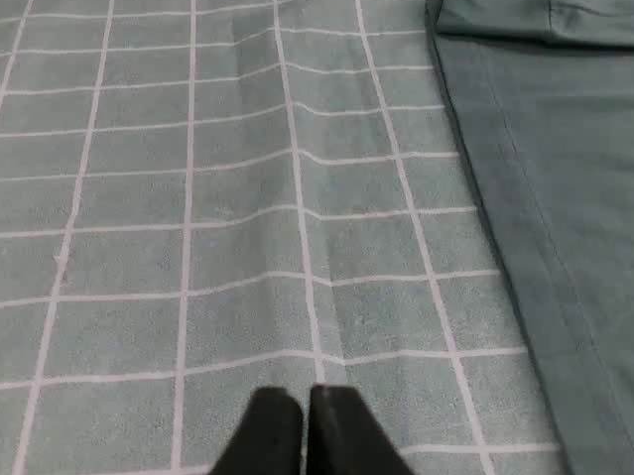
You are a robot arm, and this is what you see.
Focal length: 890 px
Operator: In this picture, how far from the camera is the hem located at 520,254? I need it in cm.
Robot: 34.0
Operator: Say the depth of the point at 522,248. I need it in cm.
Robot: 34.3
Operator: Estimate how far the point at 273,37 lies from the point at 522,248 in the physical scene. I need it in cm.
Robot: 20.2
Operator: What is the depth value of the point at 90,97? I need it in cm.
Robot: 44.0
